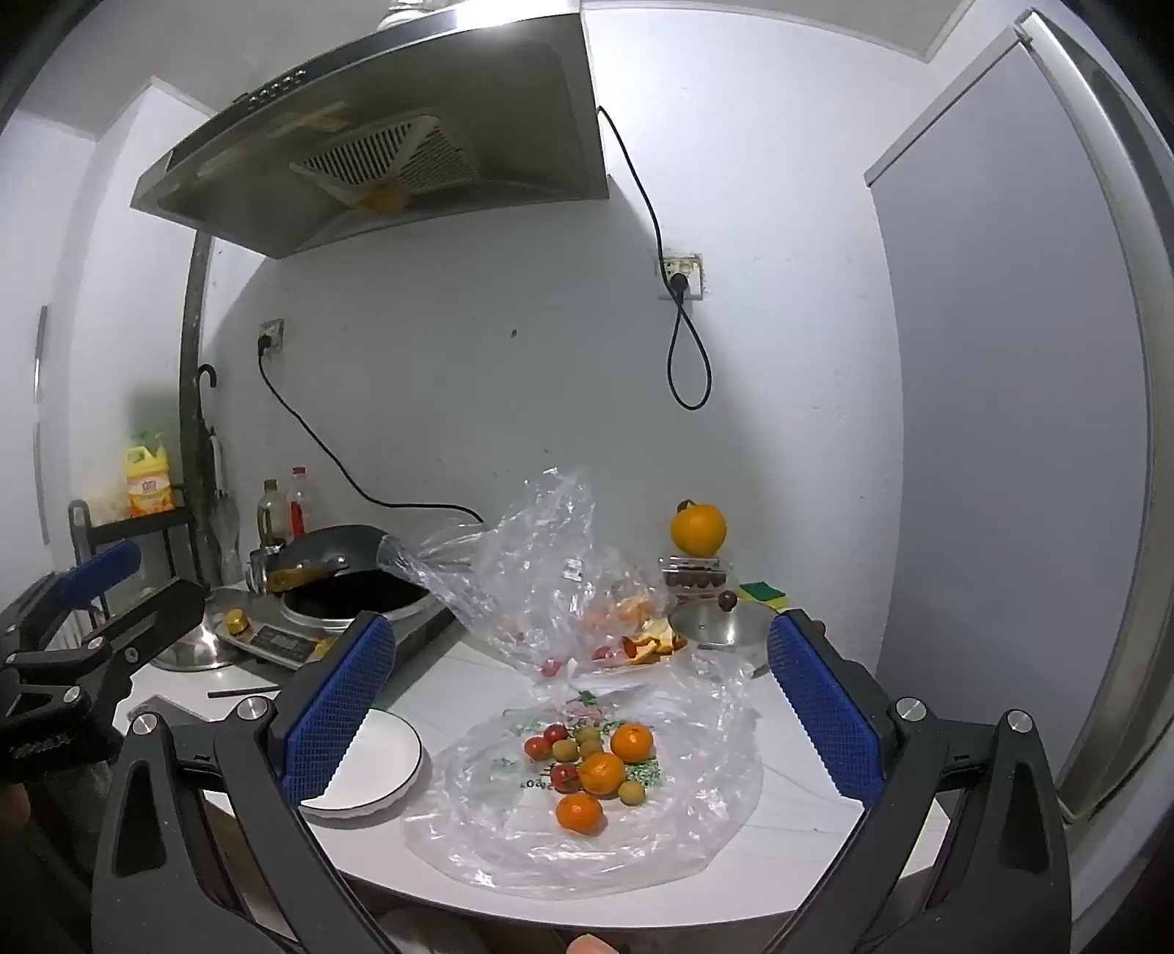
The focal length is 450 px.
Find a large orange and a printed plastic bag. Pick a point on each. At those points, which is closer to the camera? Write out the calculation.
Large orange: pixel (698, 525), depth ≈ 72.6 cm
Printed plastic bag: pixel (483, 823), depth ≈ 30.5 cm
Compare the depths: 30.5 < 72.6
Closer to the camera: printed plastic bag
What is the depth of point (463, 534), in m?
0.779
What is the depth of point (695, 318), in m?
0.814
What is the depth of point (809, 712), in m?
0.082
